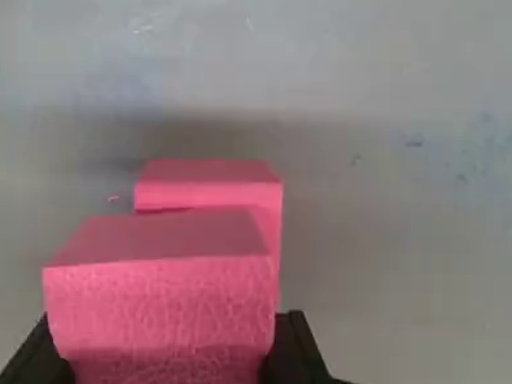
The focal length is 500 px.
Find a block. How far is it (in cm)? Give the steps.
Pixel: (161, 299)
Opposite edges: (59, 349), (272, 334)
Apparent span = √((272 - 59)² + (349 - 334)²) = 214 px
Real span ≈ 4.9 cm
Depth = focal length × real span / apparent span = 500 × 4.9 / 214 = 11.4 cm
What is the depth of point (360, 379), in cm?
28.8
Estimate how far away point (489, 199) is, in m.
0.271
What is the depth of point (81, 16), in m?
0.246
